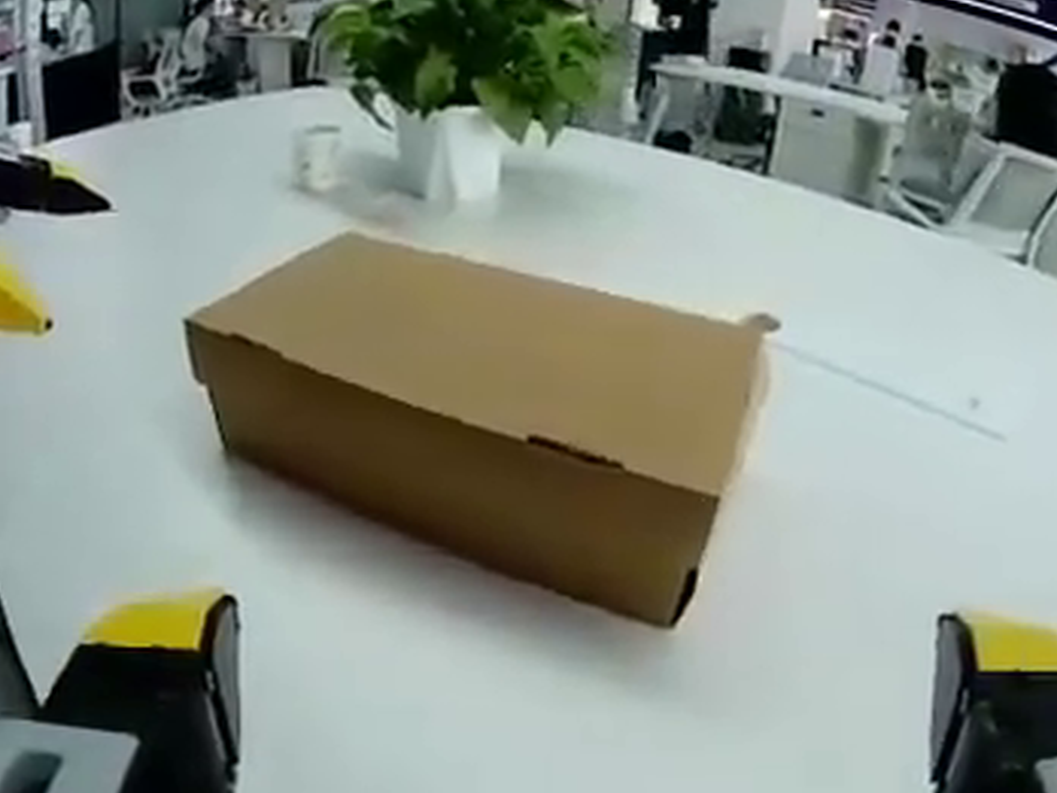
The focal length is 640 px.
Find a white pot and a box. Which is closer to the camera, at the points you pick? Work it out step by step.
White pot: pixel (448, 150), depth ≈ 77.1 cm
Box: pixel (542, 426), depth ≈ 26.1 cm
Compare the depths: 26.1 < 77.1
Answer: box
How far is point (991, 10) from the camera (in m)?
5.059
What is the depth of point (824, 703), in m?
0.238
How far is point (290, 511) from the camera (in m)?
0.313
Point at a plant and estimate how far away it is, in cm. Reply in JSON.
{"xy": [441, 44], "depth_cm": 69.5}
